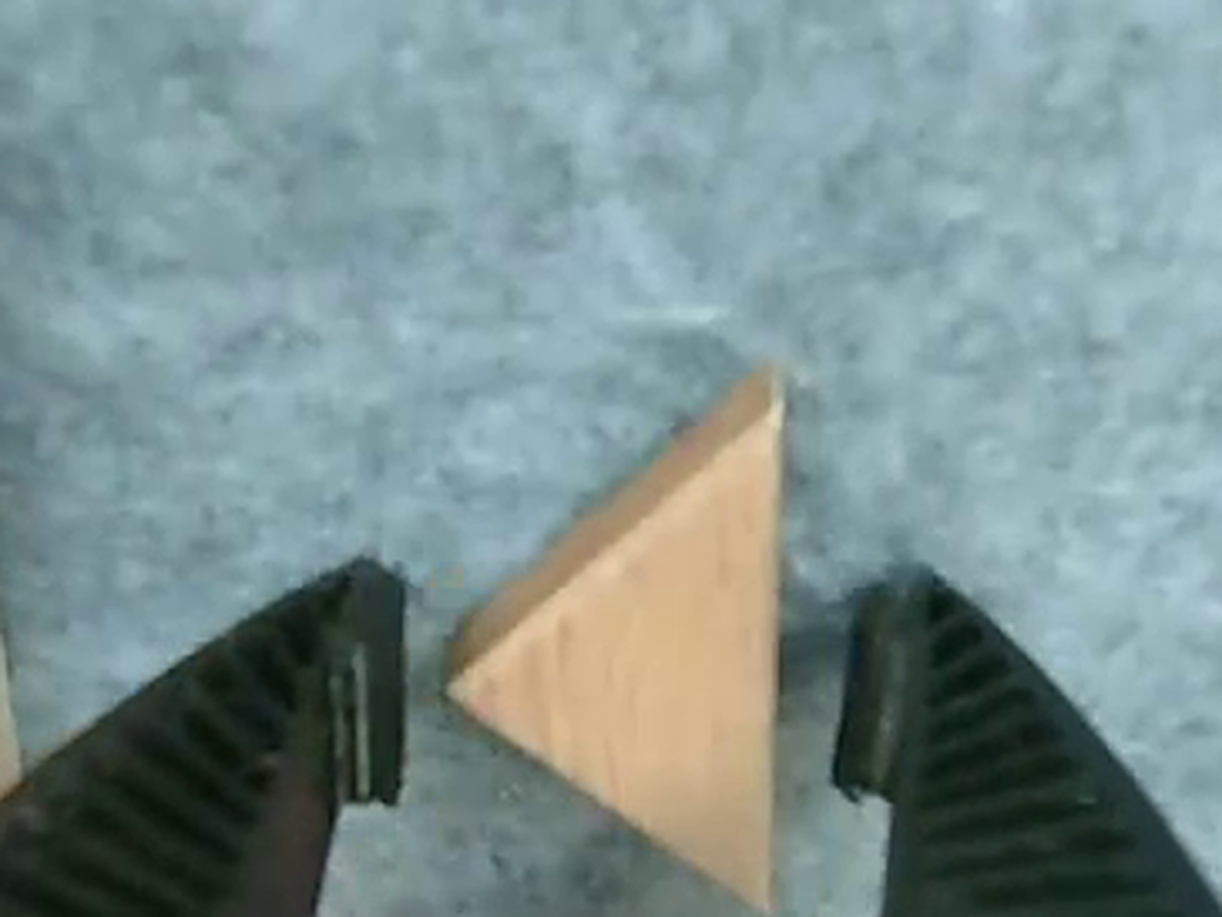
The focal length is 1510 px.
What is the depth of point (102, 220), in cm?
10.1
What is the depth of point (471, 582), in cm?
11.8
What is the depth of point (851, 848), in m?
0.13
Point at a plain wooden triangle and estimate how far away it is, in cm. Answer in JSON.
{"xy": [622, 656], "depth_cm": 11.2}
